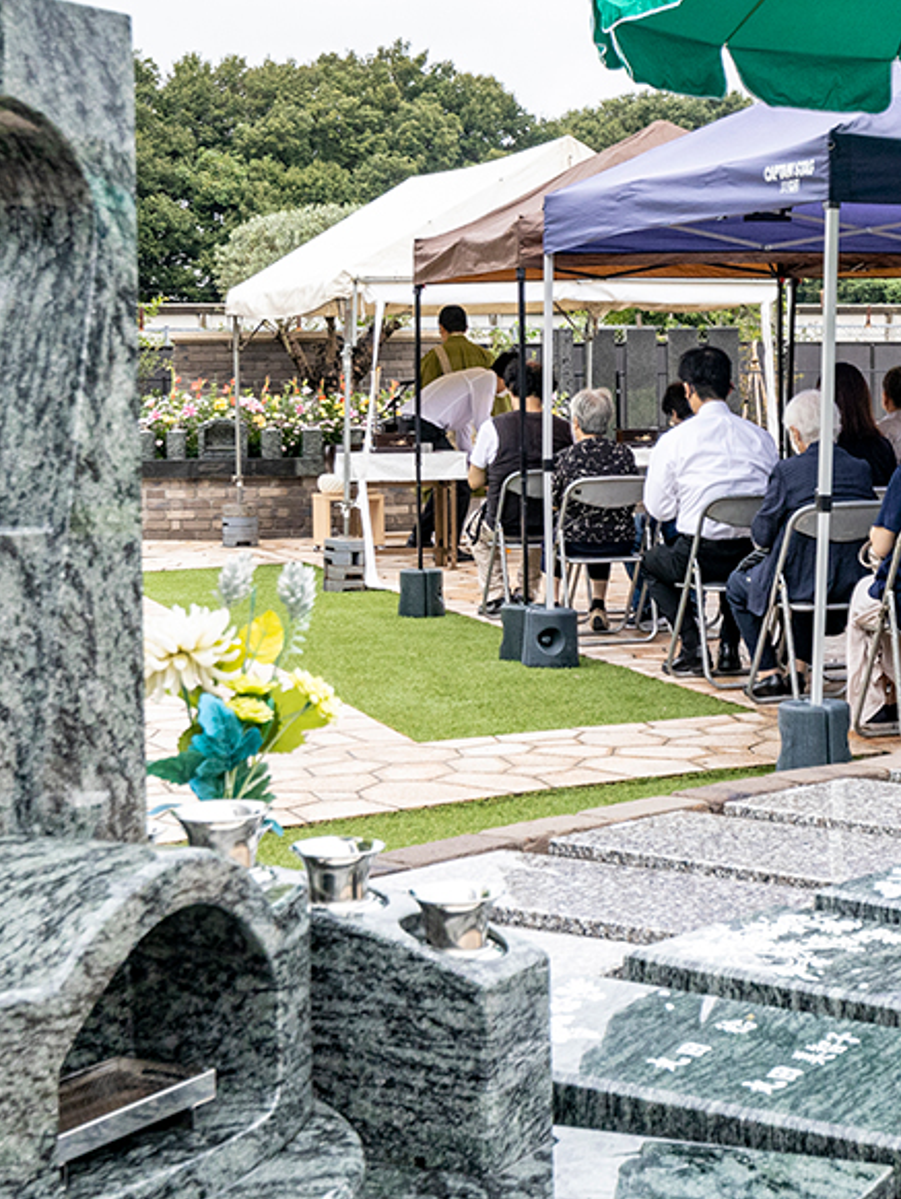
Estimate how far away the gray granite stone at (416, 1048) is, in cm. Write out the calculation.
Edges: (402, 890), (402, 1163)
Real size ~ 29.3 cm
Size in the image = 1163 - 890 = 273 px
Focal length ~ 1910 px
Depth = focal length * real size / size in the image = 1910 * 29.3 / 273 = 205.0 cm
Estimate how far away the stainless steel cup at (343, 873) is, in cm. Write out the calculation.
Edges: (290, 848), (384, 848)
Real size ~ 10.6 cm
Size in the image = 384 - 290 = 94 px
Depth = focal length * real size / size in the image = 1910 * 10.6 / 94 = 215.4 cm
